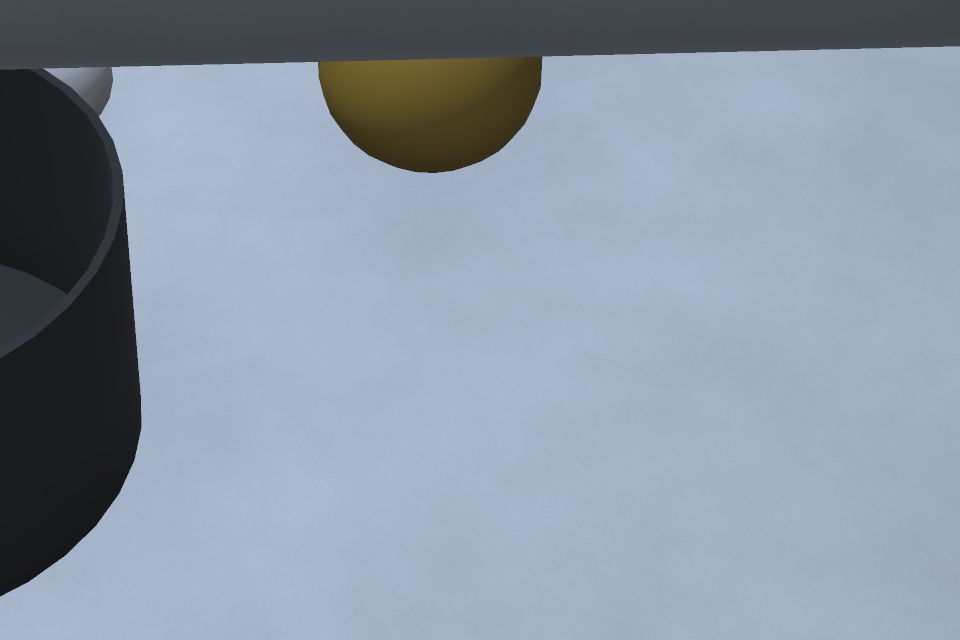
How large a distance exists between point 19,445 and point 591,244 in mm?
236

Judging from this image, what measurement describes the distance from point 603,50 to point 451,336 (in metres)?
0.40

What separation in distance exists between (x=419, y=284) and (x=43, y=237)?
0.13m

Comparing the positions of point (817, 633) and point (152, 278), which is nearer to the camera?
point (817, 633)

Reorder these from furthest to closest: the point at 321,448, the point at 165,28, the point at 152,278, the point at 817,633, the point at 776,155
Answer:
the point at 776,155, the point at 152,278, the point at 321,448, the point at 817,633, the point at 165,28

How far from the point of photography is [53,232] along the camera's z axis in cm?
76.6

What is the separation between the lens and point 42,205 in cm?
76.0

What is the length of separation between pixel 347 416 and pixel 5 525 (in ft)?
0.41

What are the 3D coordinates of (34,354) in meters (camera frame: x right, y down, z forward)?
(-0.123, 0.010, 0.641)

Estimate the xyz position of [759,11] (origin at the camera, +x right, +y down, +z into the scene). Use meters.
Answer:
(0.045, -0.050, 0.374)

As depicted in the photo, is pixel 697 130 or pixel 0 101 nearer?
pixel 0 101

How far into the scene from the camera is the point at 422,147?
800 mm

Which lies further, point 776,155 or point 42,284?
point 776,155

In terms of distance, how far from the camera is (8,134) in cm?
74.8

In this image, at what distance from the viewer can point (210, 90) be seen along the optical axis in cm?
86.8

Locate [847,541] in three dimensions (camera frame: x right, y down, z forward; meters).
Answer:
(0.113, 0.068, 0.714)

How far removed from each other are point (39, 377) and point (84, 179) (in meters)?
0.10

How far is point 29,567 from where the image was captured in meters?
0.69

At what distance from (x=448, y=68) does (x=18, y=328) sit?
168 millimetres

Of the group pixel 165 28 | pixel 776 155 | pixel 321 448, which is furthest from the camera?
pixel 776 155

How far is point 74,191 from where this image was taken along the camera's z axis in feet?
2.43

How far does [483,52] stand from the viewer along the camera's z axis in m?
0.38

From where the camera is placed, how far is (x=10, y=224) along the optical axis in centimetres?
77.6
